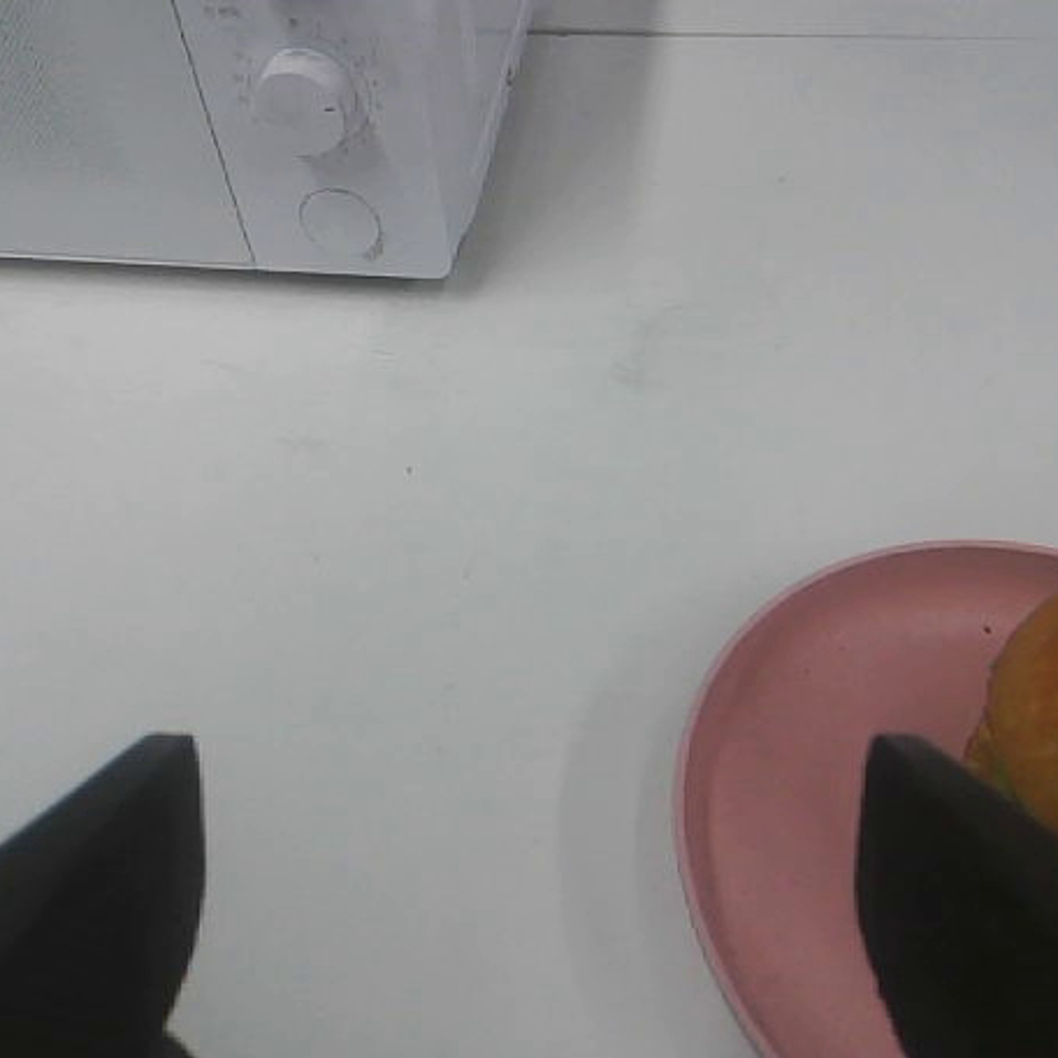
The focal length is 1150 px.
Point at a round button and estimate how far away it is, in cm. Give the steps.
Position in the image: (305, 87)
Opposite edges: (280, 130), (342, 64)
Span in pixels = sqrt((342 - 280)**2 + (130 - 64)**2) = 91 px
Real span ~ 3.5 cm
Distance from the camera = focal length * real span / span in pixels = 1150 * 3.5 / 91 = 44.2 cm
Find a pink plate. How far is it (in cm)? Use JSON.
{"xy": [882, 643], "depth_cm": 38.9}
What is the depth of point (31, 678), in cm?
41.6
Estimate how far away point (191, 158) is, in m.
0.49
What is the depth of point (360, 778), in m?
0.38
